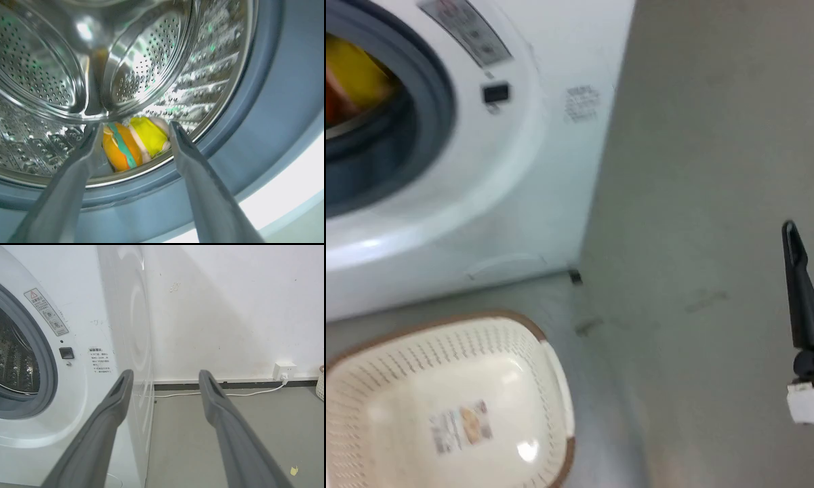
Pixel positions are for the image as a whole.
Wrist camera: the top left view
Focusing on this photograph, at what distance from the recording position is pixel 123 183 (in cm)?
23.9

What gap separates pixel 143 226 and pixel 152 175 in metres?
0.068

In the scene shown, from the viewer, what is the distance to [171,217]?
0.194 metres

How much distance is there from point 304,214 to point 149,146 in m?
0.253

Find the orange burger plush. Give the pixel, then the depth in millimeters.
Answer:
(119, 150), 324 millimeters

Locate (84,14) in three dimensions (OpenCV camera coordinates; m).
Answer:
(-0.171, -0.236, 0.334)

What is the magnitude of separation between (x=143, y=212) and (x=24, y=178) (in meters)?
0.154

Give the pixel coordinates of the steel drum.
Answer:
(27,67)

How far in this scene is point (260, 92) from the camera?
0.548ft

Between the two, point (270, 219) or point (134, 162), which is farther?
point (134, 162)

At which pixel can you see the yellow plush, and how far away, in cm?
[149, 134], 36.2 cm

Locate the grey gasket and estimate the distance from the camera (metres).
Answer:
(263, 101), 0.164 metres

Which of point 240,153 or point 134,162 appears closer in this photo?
point 240,153

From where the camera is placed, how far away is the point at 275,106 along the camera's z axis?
15.4 cm

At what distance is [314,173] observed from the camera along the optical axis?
0.196 meters

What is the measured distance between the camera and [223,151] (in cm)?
19.9

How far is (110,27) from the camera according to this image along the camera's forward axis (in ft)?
1.223

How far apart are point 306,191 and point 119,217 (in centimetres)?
22.4

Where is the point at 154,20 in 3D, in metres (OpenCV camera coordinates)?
(-0.021, -0.247, 0.395)

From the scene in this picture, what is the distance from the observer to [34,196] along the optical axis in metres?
0.178

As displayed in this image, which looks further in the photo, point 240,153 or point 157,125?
point 157,125
